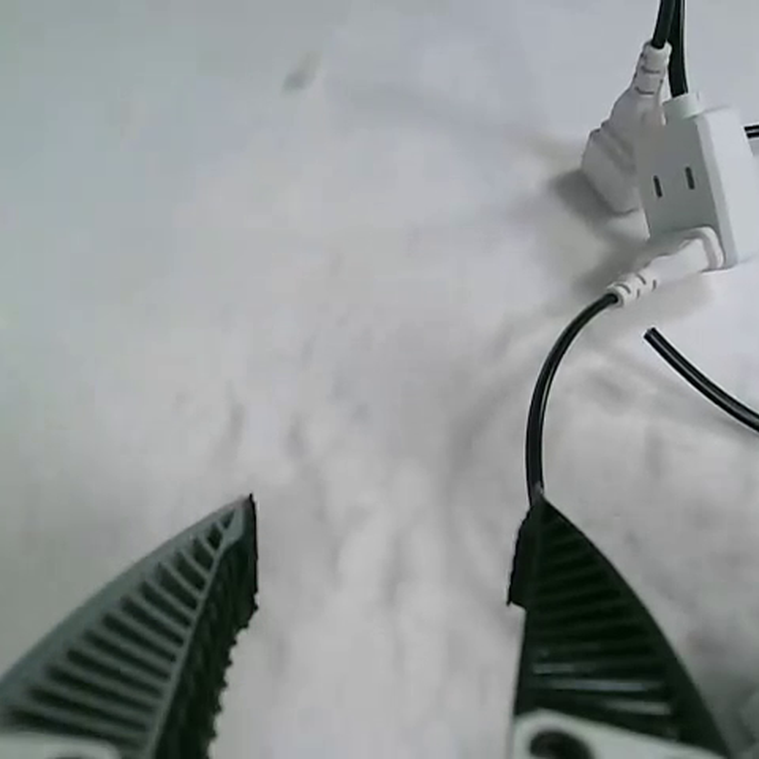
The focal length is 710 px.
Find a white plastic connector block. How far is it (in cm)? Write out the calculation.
Position in the image: (607, 158)
Opposite edges: (605, 200), (646, 44)
Size in pixels = √((646 − 605)² + (200 − 44)²) = 161 px
True size ≈ 5.4 cm
Distance from the camera = focal length × true size ÷ size in pixels = 710 × 5.4 ÷ 161 = 23.8 cm
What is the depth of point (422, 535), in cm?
21.0
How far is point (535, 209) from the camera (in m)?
0.28
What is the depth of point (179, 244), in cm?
28.5
